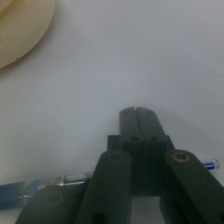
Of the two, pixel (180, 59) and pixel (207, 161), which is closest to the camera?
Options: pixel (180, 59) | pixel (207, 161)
pixel (207, 161)
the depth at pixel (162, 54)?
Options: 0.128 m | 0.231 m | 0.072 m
0.128 m
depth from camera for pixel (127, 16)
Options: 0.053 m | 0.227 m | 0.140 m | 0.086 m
0.140 m
